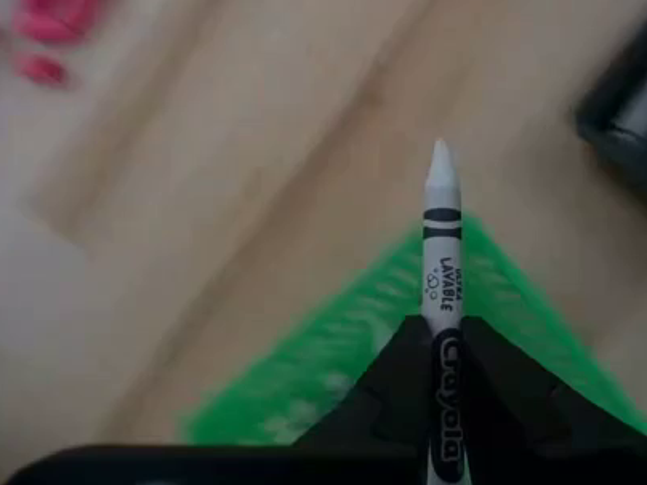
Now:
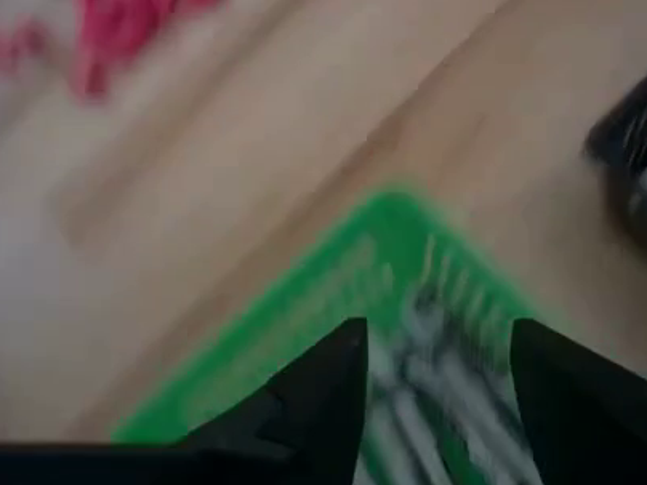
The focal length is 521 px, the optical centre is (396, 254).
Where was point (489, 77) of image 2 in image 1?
[466, 20]
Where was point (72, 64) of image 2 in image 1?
[22, 45]
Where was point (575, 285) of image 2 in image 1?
[564, 230]
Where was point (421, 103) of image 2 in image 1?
[399, 55]
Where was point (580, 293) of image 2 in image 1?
[569, 238]
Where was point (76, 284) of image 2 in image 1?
[84, 276]
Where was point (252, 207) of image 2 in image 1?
[243, 182]
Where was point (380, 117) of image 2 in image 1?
[359, 75]
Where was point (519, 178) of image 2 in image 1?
[504, 128]
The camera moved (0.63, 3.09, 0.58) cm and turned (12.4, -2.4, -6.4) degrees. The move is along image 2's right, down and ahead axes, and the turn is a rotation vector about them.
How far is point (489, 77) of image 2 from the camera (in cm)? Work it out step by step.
In image 1: (466, 20)
Lens distortion: small
Without the rotation = (466, 20) rotated by (-12.4, 2.4, 6.4) degrees = (501, 154)
Disparity in y = 154 - 77 = 77 px
Pixels from centre = 154 - 254 = -100 px
Depth = (focal length * move down - pixels from centre * move ahead) / disparity = (521 * 3.09 - (-100) * 0.58) / 77 = (1609.89 - (-58)) / 77 = 1667.89 / 77 = 21.7 cm
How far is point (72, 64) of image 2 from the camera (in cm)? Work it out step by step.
In image 1: (22, 45)
Lens distortion: small
Without the rotation = (22, 45) rotated by (-12.4, 2.4, 6.4) degrees = (94, 136)
Disparity in y = 136 - 64 = 72 px
Pixels from centre = 136 - 254 = -118 px
Depth = (focal length * move down - pixels from centre * move ahead) / disparity = (521 * 3.09 - (-118) * 0.58) / 72 = (1609.89 - (-68.44)) / 72 = 1678.33 / 72 = 23.3 cm
